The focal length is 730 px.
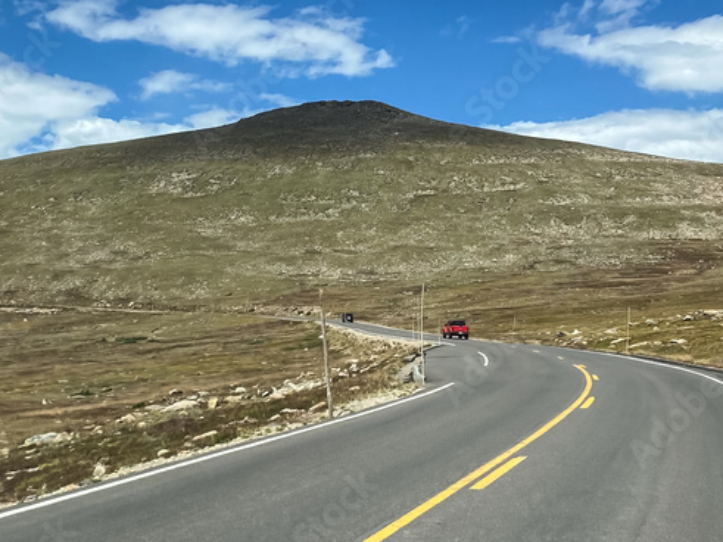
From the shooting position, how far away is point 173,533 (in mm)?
7700

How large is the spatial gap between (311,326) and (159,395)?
118ft

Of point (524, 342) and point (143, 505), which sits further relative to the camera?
point (524, 342)

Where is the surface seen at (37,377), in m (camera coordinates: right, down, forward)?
(-23.08, 7.68, 51.66)

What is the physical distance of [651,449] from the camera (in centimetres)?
1259

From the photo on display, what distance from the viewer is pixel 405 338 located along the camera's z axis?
57568mm

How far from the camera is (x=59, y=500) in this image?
9.66 meters

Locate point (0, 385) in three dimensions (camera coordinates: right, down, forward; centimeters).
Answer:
(-2439, 779, 4900)

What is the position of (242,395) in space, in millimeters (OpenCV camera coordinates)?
(-5274, 5544, 32001)

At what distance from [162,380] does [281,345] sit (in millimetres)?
15175

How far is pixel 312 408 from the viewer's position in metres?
20.0

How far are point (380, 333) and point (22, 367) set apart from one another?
2939cm

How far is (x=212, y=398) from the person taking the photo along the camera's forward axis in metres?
31.5

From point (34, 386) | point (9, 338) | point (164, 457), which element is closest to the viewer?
point (164, 457)

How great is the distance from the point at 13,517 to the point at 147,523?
1.94m

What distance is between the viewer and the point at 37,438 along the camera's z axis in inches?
1058

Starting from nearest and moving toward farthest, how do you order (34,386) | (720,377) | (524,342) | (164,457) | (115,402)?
(164,457)
(720,377)
(115,402)
(34,386)
(524,342)

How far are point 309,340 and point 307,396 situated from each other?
124 feet

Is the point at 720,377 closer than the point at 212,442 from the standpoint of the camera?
No

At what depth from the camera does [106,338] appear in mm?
75556

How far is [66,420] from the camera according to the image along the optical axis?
33722 mm

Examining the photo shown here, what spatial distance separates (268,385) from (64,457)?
15.7 meters
